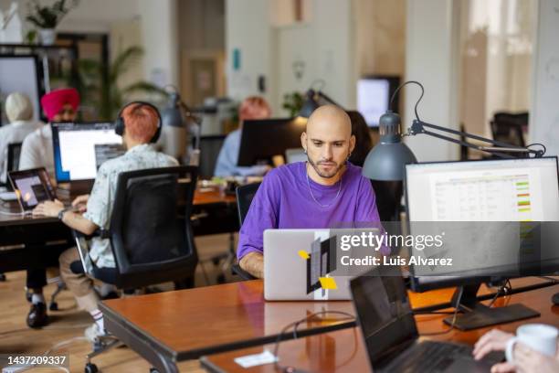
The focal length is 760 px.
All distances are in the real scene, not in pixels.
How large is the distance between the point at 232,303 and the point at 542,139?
369 centimetres

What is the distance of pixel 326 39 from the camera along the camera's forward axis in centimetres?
848

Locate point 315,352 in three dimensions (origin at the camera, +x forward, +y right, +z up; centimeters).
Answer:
(202, 10, -44)

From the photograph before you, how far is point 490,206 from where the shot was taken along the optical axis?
7.76ft

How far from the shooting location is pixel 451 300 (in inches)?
97.2

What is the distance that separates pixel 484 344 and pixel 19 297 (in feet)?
13.1

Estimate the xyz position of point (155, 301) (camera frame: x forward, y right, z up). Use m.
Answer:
(2.45, -0.40, -0.37)

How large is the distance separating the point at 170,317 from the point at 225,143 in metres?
3.51

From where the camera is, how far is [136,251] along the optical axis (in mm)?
3855

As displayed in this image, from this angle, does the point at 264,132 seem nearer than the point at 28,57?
Yes

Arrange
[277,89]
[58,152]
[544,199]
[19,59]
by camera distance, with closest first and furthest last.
[544,199], [58,152], [19,59], [277,89]

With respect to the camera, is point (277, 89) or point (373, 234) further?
point (277, 89)

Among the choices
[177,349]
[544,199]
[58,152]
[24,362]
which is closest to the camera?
[177,349]

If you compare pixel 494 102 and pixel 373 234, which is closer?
pixel 373 234

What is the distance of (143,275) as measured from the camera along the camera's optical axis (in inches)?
152

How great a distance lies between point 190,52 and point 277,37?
11.8 feet

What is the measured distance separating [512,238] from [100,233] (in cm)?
214

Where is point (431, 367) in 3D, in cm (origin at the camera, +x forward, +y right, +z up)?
(194, 39, -46)

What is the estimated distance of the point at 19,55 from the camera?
23.9 ft

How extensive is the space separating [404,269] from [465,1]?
17.2 feet

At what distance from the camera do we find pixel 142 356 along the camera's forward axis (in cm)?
215

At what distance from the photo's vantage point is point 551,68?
5.34m

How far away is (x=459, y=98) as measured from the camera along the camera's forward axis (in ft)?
22.7
